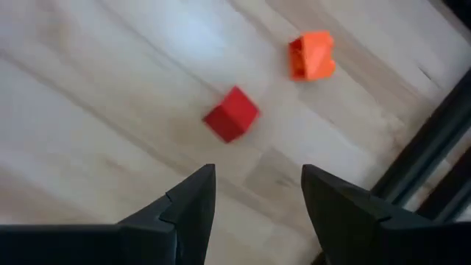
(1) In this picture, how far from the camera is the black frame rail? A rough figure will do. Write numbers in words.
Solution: Twenty-two centimetres
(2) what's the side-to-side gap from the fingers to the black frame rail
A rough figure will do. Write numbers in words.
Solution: Right by seventeen centimetres
